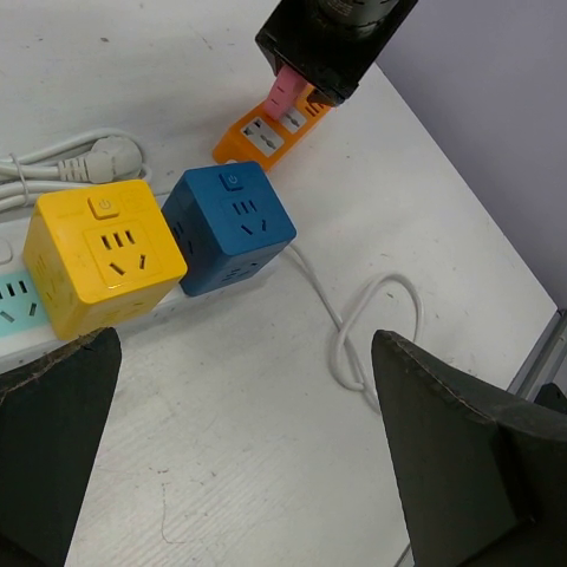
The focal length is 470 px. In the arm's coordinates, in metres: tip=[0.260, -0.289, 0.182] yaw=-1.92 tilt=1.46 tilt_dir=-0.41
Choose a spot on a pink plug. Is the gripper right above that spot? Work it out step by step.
Pink plug: at (288, 85)
Going straight down, the gripper lands at: (110, 444)
Error right in the picture ~ 0.075 m
Error up in the picture ~ 0.284 m
Picture right, in the arm's axes = (cos(yaw), sin(yaw)) = (cos(-1.92), sin(-1.92)) = (-0.342, -0.940)
Picture up, in the arm's axes = (-sin(yaw), cos(yaw)) = (0.940, -0.342)
Move = error right * picture right + error up * picture up = 0.075 * (-0.342, -0.940) + 0.284 * (0.940, -0.342) = (0.241, -0.168) m
New position = tip + move = (0.260, -0.289) + (0.241, -0.168) = (0.501, -0.457) m
Distance to move = sqrt(0.241**2 + (-0.168)**2) = 0.294 m
Lined up (within 0.02 m)? 0.294 >= 0.02, so no
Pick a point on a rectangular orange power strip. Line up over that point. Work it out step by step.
Rectangular orange power strip: at (260, 138)
Going straight down, the gripper lands at: (110, 444)
Error right in the picture ~ 0.072 m
Error up in the picture ~ 0.257 m
Picture right, in the arm's axes = (cos(yaw), sin(yaw)) = (cos(-1.92), sin(-1.92)) = (-0.342, -0.940)
Picture up, in the arm's axes = (-sin(yaw), cos(yaw)) = (0.940, -0.342)
Move = error right * picture right + error up * picture up = 0.072 * (-0.342, -0.940) + 0.257 * (0.940, -0.342) = (0.217, -0.156) m
New position = tip + move = (0.260, -0.289) + (0.217, -0.156) = (0.477, -0.445) m
Distance to move = sqrt(0.217**2 + (-0.156)**2) = 0.267 m
Lined up to begin with (within 0.02 m)? 0.267 >= 0.02, so no
